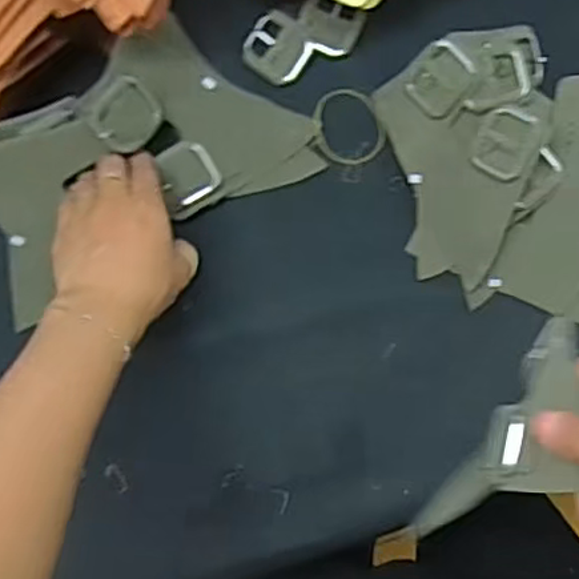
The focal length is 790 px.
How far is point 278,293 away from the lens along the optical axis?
594 mm

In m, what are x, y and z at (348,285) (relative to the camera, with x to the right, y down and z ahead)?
(0.044, -0.003, 0.592)

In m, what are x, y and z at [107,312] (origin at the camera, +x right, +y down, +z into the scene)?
(-0.102, 0.014, 0.468)

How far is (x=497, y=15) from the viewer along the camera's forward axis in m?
0.598

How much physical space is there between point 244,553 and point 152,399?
13.0 cm

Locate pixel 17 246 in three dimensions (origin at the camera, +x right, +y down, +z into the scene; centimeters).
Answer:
(-19.0, -2.9, 59.6)

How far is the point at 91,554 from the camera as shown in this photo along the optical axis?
575 mm

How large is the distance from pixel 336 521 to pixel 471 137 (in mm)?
291

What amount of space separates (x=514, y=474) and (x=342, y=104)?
30.8 cm

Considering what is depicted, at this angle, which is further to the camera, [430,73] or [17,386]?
[430,73]

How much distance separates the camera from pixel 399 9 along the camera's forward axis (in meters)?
0.598

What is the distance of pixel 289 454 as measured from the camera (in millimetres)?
583

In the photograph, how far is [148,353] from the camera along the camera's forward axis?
0.599m

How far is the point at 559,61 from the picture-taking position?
1.943ft

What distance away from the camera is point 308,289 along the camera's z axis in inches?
23.38

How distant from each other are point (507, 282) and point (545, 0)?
8.53 inches

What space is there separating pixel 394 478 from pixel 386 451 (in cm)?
2.1

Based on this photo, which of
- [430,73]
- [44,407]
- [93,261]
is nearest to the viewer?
[44,407]

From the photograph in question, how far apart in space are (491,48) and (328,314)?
0.722ft

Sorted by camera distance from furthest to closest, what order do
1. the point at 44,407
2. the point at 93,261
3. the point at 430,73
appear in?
the point at 430,73 → the point at 93,261 → the point at 44,407

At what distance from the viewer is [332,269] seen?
1.944 ft

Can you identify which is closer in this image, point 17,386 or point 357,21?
point 17,386
